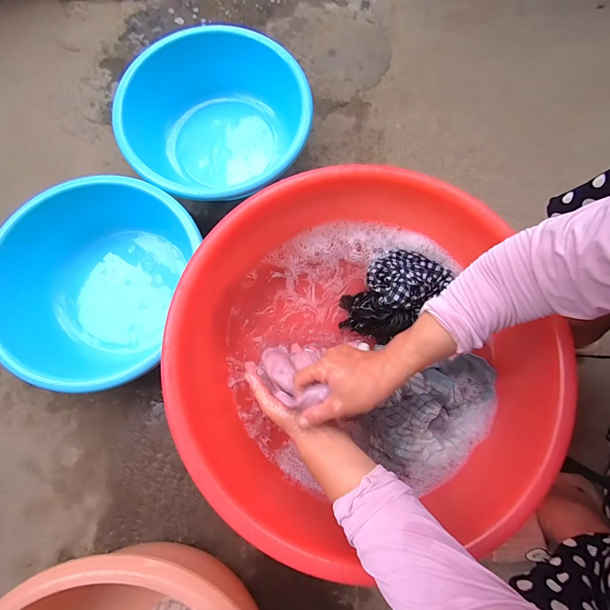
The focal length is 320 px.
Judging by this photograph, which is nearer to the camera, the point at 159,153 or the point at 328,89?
the point at 159,153

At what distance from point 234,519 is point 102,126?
0.790 metres

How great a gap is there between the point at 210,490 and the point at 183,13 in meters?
0.983

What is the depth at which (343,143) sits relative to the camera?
2.233 ft

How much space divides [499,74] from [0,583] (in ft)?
4.467

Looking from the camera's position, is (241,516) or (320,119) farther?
(320,119)

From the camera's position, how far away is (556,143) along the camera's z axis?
70.0 centimetres

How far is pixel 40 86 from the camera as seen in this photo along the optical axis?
0.682 meters

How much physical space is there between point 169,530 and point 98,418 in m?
0.223

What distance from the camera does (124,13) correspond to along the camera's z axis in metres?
0.739

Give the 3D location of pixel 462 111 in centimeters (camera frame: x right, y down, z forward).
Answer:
(35.2, -43.3, 70.6)

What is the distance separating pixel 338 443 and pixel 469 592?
0.565 feet

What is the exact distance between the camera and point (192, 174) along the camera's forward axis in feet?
2.143

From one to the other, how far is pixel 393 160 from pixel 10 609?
89.4cm

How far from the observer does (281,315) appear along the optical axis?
1.824 ft

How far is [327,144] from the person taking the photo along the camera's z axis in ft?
2.245

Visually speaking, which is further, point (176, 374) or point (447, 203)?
point (447, 203)

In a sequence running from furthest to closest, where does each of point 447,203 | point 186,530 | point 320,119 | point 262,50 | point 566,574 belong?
point 320,119
point 262,50
point 186,530
point 447,203
point 566,574

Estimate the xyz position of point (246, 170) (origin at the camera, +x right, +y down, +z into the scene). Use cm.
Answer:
(-12.5, -28.6, 67.1)

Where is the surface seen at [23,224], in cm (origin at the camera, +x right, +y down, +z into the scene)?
(-43.7, -12.5, 49.0)

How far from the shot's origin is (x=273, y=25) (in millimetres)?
738

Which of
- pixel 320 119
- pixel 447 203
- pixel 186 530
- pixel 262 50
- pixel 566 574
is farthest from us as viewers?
pixel 320 119

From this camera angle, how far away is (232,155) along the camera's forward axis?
26.21 inches
